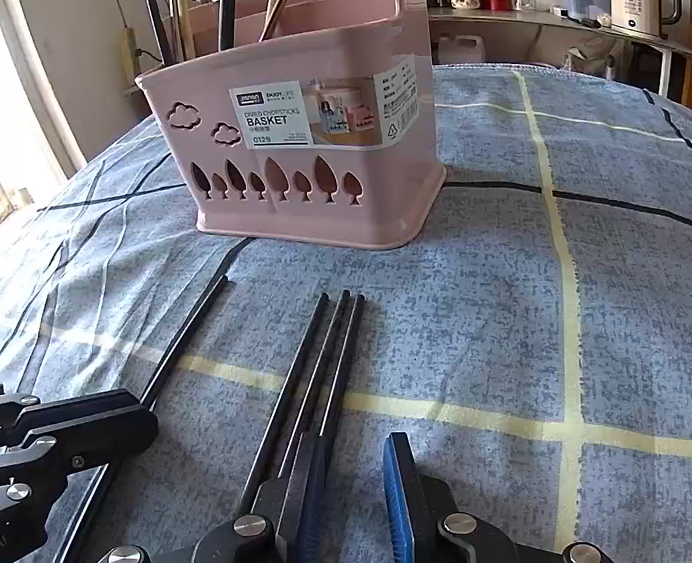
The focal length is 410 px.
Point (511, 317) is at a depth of 15.3 centimeters.
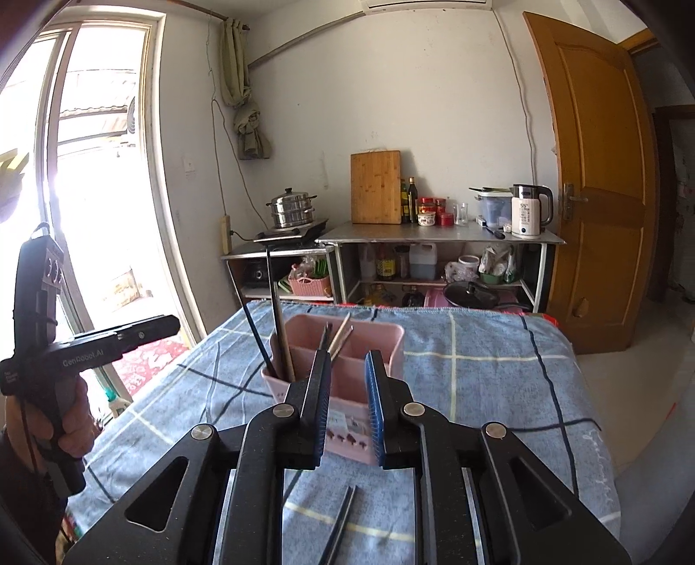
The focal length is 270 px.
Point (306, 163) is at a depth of 158.6 centimeters.
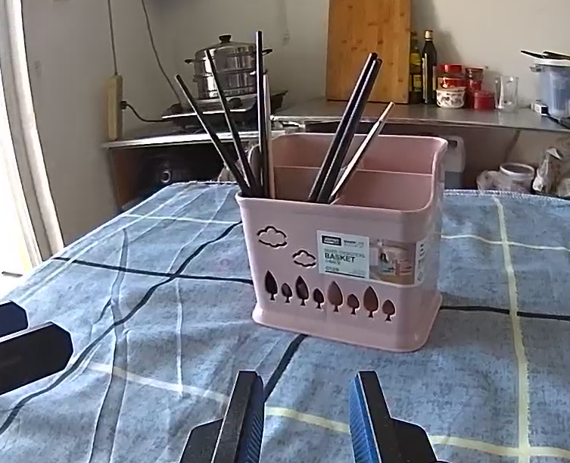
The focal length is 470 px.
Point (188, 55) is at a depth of 184.6 centimeters.
